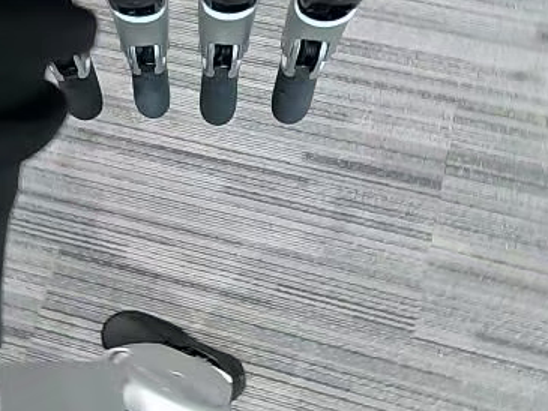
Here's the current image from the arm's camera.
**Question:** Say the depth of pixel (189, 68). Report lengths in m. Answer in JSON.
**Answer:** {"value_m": 0.632}

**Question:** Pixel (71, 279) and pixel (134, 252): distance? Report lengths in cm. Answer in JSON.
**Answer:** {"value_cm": 8.7}

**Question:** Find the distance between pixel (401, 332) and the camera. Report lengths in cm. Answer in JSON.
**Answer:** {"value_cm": 61.4}

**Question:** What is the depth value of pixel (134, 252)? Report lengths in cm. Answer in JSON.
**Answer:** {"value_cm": 58.1}

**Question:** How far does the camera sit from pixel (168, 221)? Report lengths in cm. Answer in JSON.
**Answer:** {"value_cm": 59.4}

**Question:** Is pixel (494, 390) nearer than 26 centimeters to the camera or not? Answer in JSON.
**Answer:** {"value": false}

